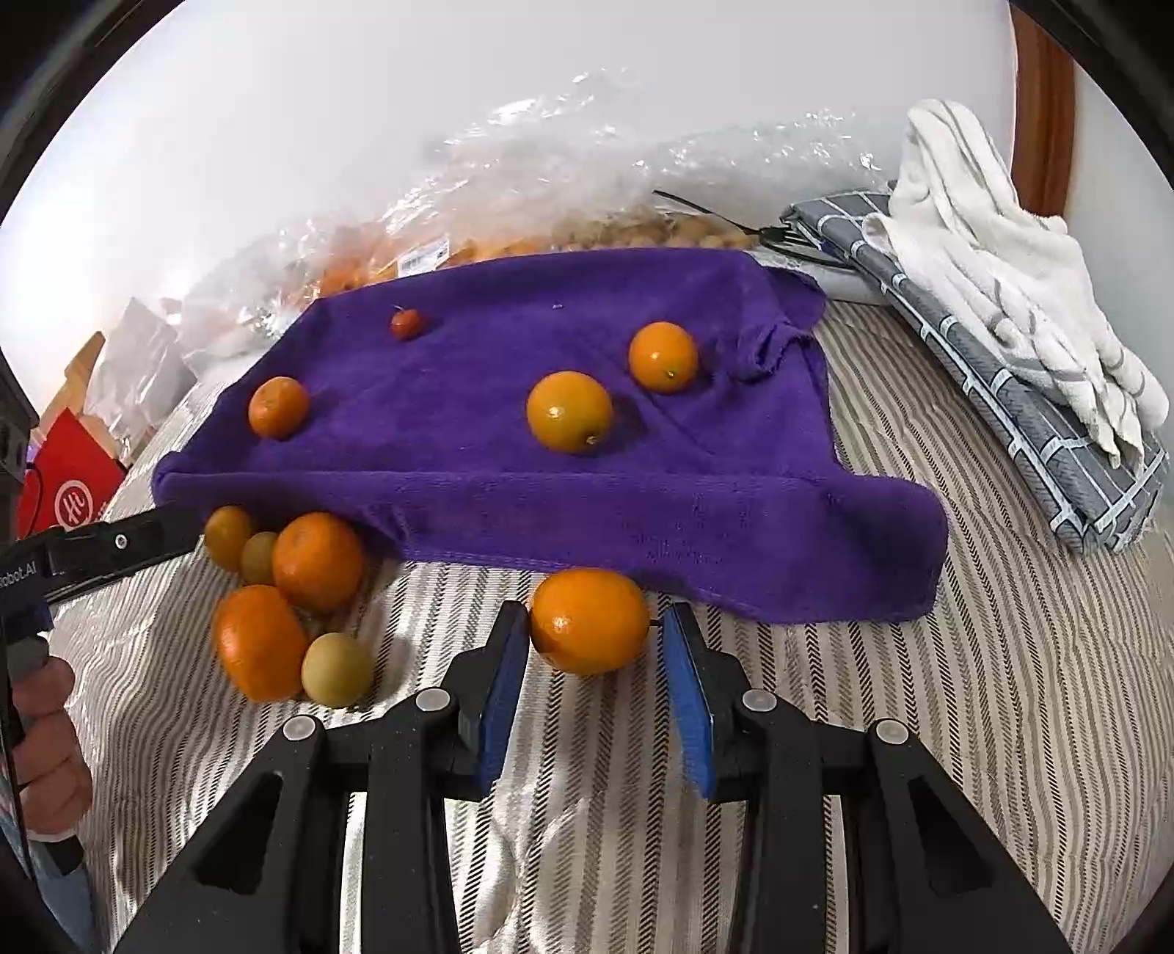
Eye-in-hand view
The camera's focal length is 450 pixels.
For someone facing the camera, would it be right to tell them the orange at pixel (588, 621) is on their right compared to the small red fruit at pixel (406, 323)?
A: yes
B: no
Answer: B
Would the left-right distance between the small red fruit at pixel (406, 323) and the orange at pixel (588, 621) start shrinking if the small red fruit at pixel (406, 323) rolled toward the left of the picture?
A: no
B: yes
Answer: A
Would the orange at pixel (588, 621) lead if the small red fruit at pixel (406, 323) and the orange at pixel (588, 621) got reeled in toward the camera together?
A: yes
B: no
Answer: A
